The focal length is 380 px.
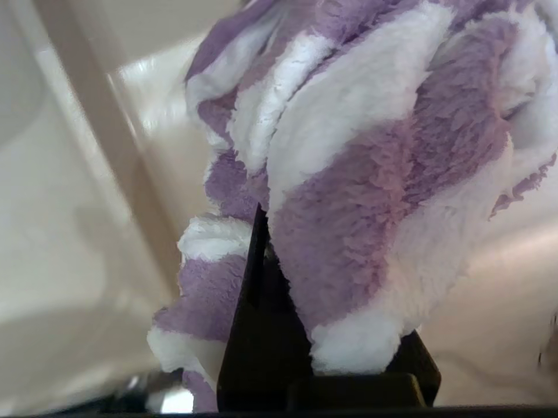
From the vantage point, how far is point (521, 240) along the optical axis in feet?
1.129

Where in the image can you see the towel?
(393, 144)

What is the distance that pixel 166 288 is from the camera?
28.0 cm

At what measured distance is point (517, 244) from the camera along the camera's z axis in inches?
13.64

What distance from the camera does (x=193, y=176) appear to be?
0.313m
